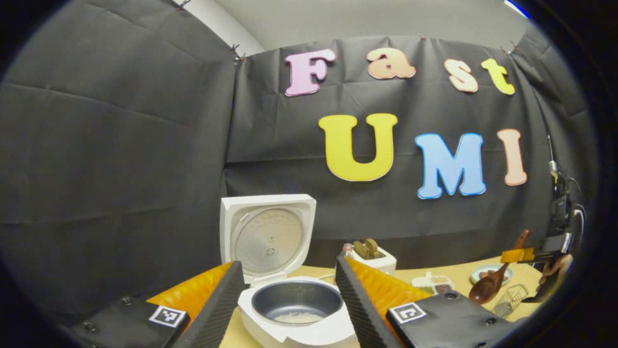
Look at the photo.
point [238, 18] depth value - 202.7 centimetres
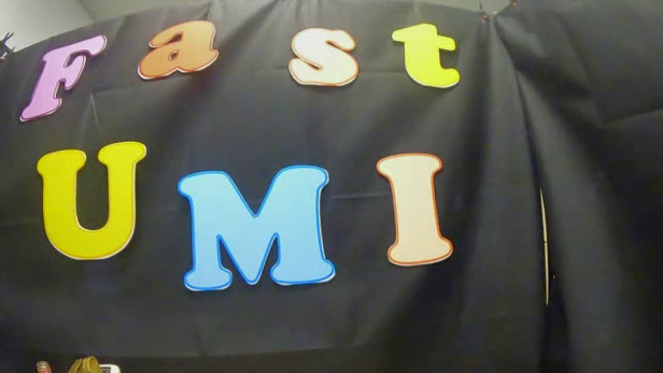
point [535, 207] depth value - 83.1 centimetres
